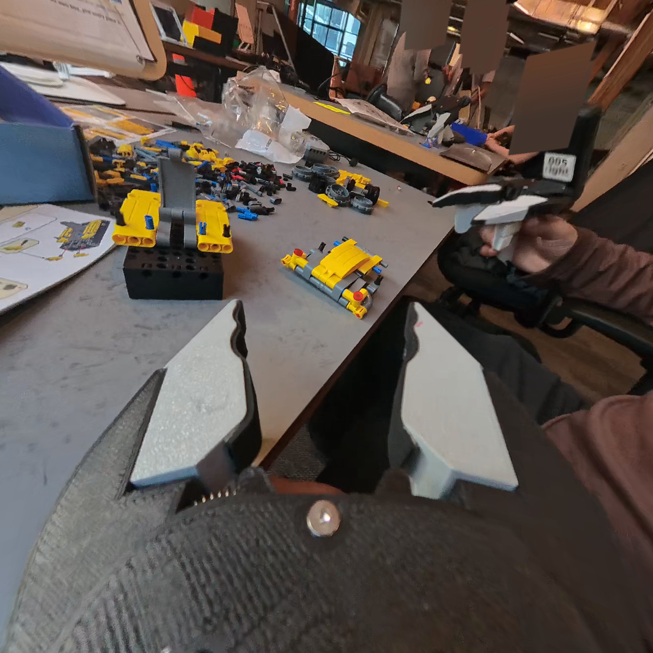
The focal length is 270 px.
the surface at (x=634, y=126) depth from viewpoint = 4911 mm
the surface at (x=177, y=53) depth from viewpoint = 1539 mm
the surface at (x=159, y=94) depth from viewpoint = 647 mm
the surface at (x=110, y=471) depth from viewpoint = 60 mm
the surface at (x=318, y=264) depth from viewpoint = 239 mm
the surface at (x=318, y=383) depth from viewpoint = 171 mm
